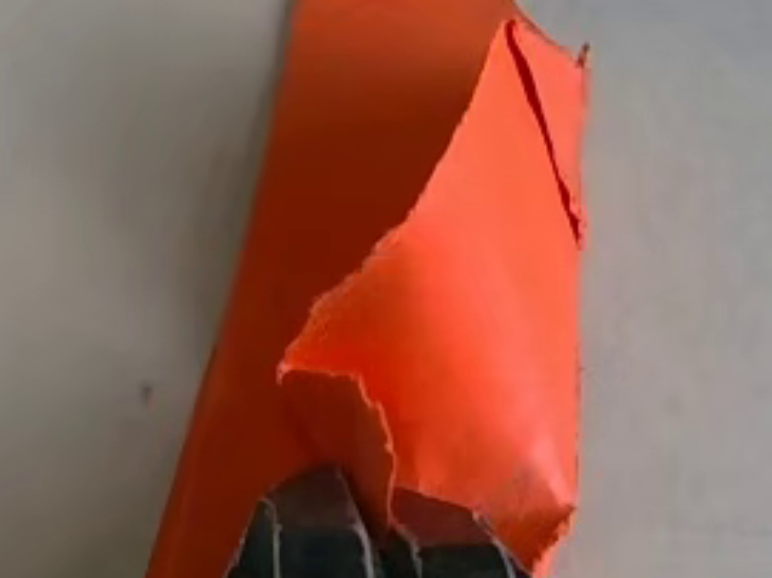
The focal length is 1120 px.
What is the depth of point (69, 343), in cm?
10.9
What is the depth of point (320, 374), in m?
0.101
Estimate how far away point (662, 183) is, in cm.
14.4
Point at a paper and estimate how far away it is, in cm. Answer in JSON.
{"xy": [394, 345], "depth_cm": 10.1}
